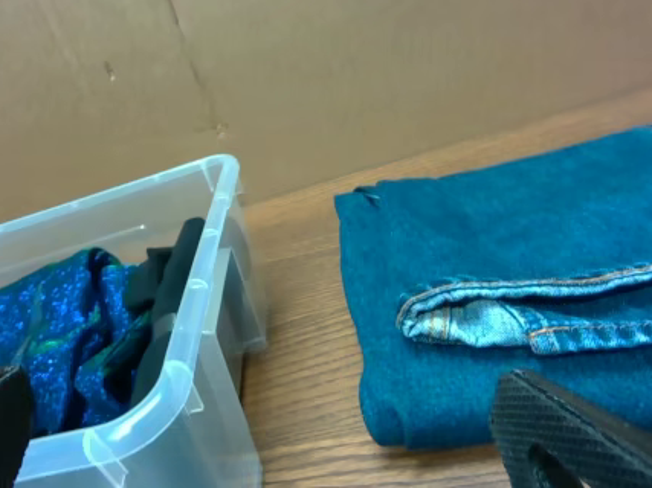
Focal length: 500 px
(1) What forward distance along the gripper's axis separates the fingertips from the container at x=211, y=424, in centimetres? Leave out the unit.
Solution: 9.5
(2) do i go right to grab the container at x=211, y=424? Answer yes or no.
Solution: no
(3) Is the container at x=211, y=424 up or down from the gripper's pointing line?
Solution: down
